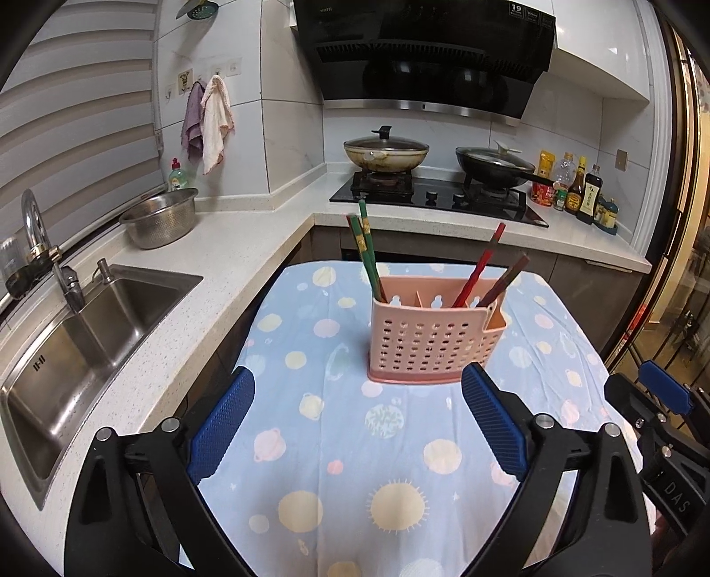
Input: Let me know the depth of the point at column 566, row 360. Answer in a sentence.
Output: Seen from the camera, the point at column 566, row 360 lies at a depth of 0.386 m.
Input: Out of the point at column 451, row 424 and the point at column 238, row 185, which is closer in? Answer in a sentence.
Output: Comparing how far the point at column 451, row 424 and the point at column 238, row 185 are from the camera, the nearer is the point at column 451, row 424.
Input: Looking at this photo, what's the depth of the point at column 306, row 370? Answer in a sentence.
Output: The range from the camera to the point at column 306, row 370 is 0.394 m.
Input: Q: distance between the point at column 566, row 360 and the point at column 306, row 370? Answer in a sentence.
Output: The distance from the point at column 566, row 360 to the point at column 306, row 370 is 0.468 m.
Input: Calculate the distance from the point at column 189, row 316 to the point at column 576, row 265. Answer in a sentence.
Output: Going straight from the point at column 189, row 316 to the point at column 576, row 265 covers 1.074 m.
